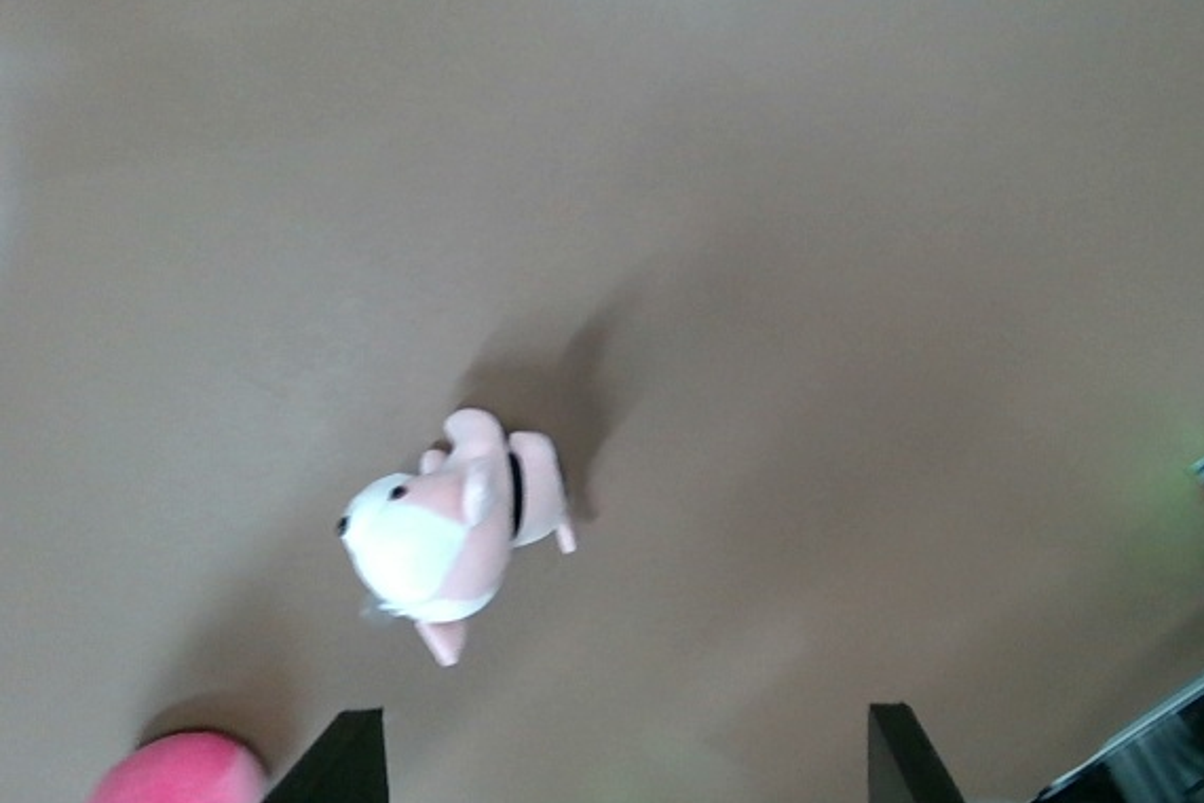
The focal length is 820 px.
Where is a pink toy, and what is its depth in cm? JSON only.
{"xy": [429, 537], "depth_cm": 53.7}
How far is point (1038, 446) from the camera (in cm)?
66.8
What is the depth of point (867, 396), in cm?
64.9
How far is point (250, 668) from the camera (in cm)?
79.6
